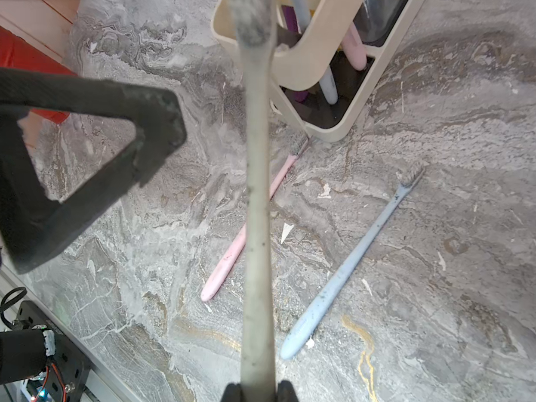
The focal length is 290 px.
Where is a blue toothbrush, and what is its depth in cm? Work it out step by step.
Location: (348, 267)
Endpoints: (281, 358), (417, 177)
Apparent size = √((417 − 281)² + (358 − 177)²) = 226 px
Actual size ≈ 17.9 cm
Distance = focal length × actual size / apparent size = 290 × 17.9 / 226 = 23.0 cm
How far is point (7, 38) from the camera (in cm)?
40.7
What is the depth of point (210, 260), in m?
0.315
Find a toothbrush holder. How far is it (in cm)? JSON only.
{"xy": [325, 131], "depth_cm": 25.1}
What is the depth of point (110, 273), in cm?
39.4
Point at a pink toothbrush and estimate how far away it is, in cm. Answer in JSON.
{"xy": [235, 248], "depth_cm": 29.3}
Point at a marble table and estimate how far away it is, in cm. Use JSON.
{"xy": [489, 294], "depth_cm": 19.7}
